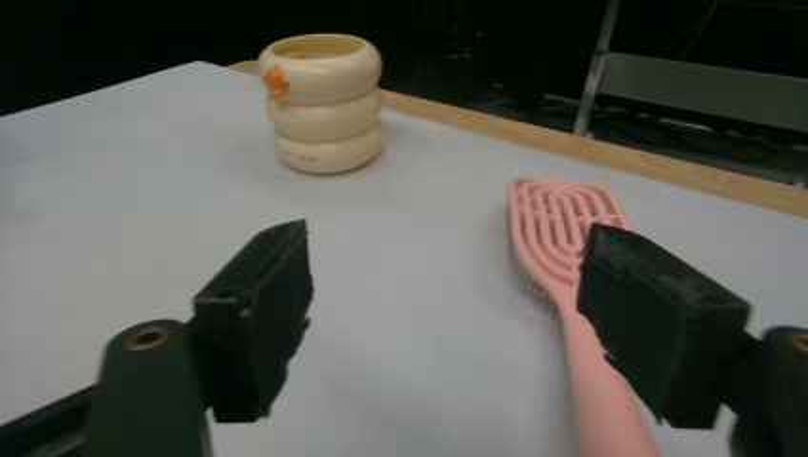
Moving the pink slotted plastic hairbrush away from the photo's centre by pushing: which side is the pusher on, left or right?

left

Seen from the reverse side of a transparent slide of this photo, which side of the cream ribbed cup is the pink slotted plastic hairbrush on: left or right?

left

